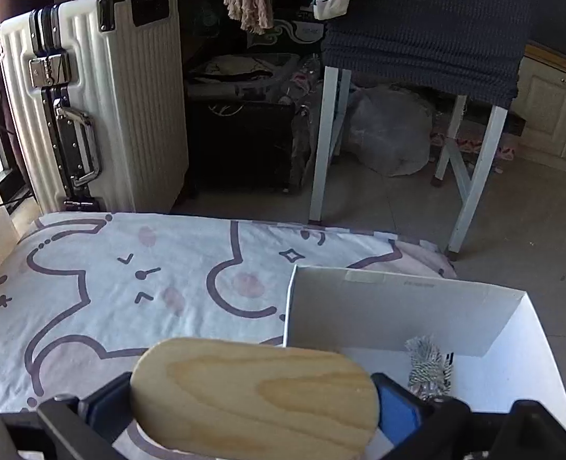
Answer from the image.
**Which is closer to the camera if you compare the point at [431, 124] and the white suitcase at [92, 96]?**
the white suitcase at [92, 96]

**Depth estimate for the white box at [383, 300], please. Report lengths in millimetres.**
379 mm

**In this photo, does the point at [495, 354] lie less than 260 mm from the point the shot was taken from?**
no

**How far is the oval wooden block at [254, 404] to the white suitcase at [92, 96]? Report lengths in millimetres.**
558 mm

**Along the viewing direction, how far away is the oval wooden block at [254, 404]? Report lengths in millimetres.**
109 mm

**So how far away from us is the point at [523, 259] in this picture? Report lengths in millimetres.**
871 mm

